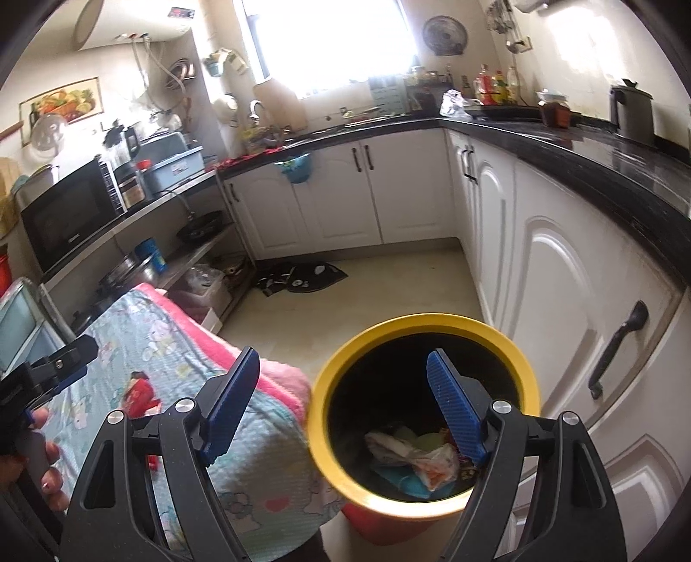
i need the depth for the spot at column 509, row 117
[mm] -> 543 mm.
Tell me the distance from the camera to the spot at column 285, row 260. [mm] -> 1695 mm.
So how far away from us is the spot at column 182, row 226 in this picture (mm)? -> 1494 mm.
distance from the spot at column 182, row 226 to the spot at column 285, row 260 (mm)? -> 753 mm.
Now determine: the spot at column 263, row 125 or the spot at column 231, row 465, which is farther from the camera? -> The spot at column 263, row 125.
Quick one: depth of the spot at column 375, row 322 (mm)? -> 1142 mm.
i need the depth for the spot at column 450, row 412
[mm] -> 86 mm.
